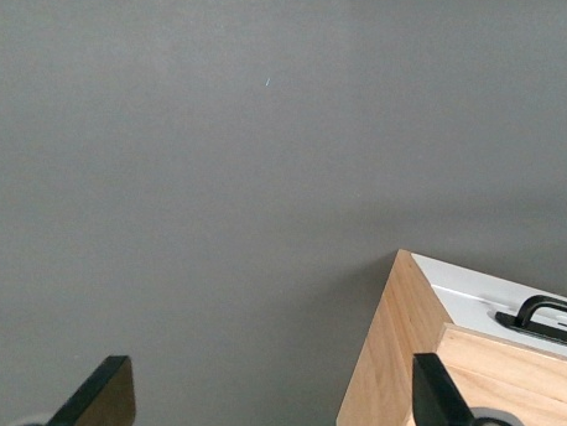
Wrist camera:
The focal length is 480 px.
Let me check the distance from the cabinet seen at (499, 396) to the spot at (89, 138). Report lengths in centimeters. 51.1 centimeters.
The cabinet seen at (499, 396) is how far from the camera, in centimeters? 39.8 centimeters.
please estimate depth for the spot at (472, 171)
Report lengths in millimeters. 562 millimeters.
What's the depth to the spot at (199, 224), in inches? 23.4 inches.
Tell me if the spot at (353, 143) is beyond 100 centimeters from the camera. No.
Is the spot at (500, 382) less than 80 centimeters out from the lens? Yes.
